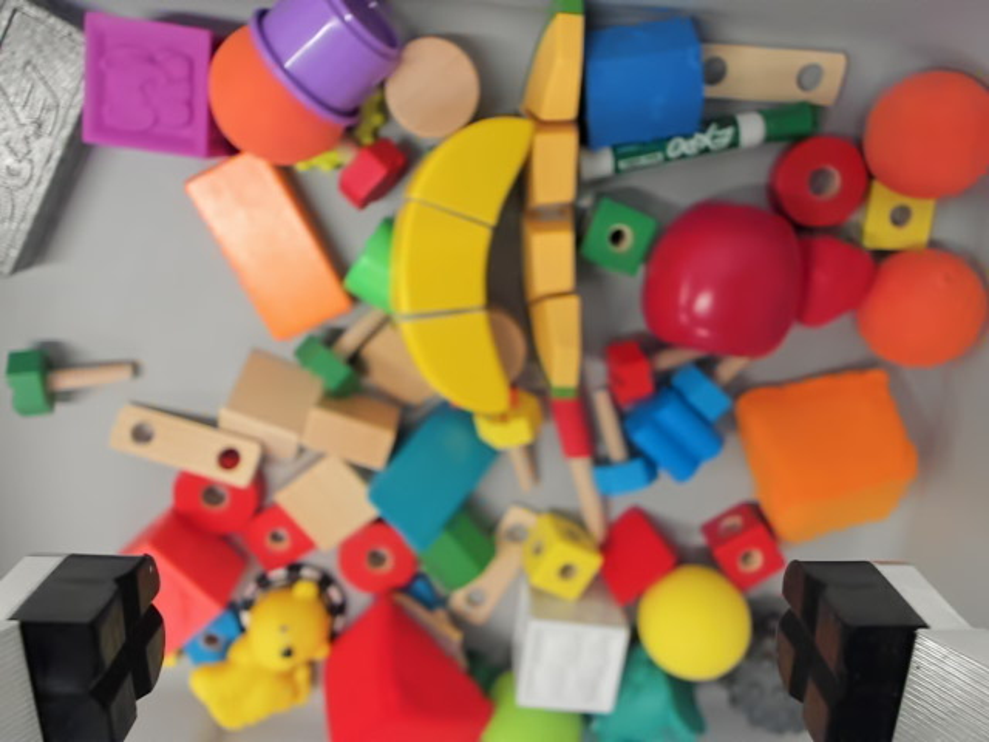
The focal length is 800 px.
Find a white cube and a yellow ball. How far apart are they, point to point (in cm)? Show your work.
White cube: pixel (570, 659), depth ≈ 42.4 cm
Yellow ball: pixel (694, 622), depth ≈ 41.2 cm
Difference across the image ≈ 6.7 cm
Depth difference = 42.4 − 41.2 = 1.2 cm
Distance = √(difference across the image² + depth difference²) = √(6.7² + 1.2²) = 6.8 cm
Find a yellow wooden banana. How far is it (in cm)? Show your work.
Position in the image: (448, 263)
Opposite edges: (444, 395), (468, 126)
Size in pixels = √((468 − 444)² + (395 − 126)²) = 270 px
Actual size ≈ 11.8 cm
Depth = focal length × actual size ÷ size in pixels = 800 × 11.8 ÷ 270 = 35.0 cm
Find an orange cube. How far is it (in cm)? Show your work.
Position in the image: (824, 452)
Opposite edges: (751, 473), (904, 429)
Size in pixels = √((904 − 751)² + (473 − 429)²) = 159 px
Actual size ≈ 7.9 cm
Depth = focal length × actual size ÷ size in pixels = 800 × 7.9 ÷ 159 = 39.7 cm
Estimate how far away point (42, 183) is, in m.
0.386
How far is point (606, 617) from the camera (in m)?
0.426
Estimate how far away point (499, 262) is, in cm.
42.2
